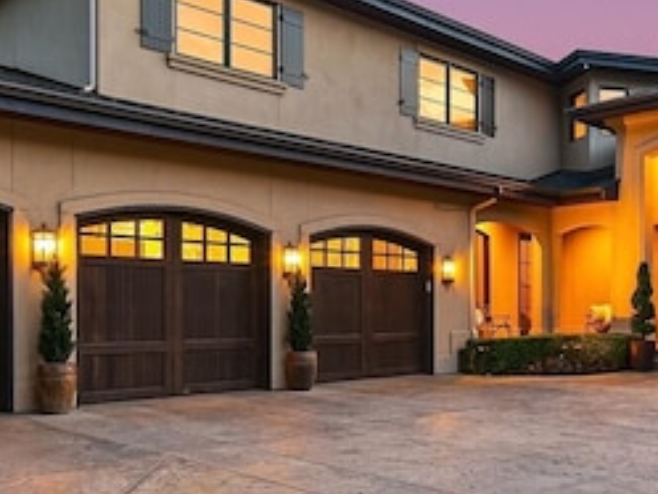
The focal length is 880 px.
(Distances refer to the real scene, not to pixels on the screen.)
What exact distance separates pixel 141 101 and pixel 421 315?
20.9 feet

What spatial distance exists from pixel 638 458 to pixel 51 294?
7029mm

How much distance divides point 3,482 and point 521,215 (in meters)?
13.6

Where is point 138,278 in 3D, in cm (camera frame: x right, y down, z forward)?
(-254, 41, 1226)

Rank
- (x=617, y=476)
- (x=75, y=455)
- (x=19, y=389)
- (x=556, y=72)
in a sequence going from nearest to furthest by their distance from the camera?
(x=617, y=476) < (x=75, y=455) < (x=19, y=389) < (x=556, y=72)

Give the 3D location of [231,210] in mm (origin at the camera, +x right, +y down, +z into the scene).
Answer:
(-1386, -555, 12951)

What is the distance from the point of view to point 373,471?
23.8 feet

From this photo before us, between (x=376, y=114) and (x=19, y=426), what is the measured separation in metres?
8.81

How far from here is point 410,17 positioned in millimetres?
16354

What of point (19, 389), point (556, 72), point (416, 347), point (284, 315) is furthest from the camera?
point (556, 72)

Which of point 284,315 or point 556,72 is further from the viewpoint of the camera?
point 556,72

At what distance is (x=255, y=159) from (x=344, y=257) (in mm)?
2615

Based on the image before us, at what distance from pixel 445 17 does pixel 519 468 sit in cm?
1173

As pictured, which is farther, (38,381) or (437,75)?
(437,75)

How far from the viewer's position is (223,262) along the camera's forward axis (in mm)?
13189

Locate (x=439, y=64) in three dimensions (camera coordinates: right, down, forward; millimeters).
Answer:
(2321, -3780, 17810)

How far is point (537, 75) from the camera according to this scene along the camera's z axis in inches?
802

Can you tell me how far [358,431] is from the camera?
9350mm

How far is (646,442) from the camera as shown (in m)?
8.43

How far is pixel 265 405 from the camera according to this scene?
11.6 meters

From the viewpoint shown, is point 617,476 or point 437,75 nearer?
point 617,476

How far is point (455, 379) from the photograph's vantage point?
15.3 metres

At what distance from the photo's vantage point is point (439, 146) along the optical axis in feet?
57.9
